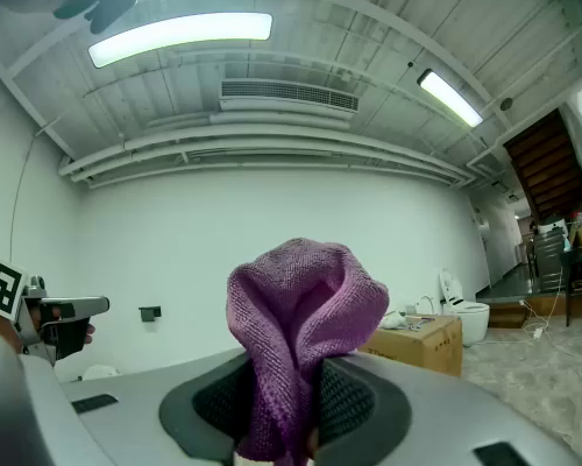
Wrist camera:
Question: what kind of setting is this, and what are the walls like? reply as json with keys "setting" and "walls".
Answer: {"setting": "indoor room", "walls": "plain white"}

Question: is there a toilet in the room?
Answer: yes, there's a toilet over on the right.

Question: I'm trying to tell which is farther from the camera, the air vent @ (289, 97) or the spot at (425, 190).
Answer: spot at (425, 190)

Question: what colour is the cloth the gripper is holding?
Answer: purple

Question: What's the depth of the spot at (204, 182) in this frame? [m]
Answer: 1.82

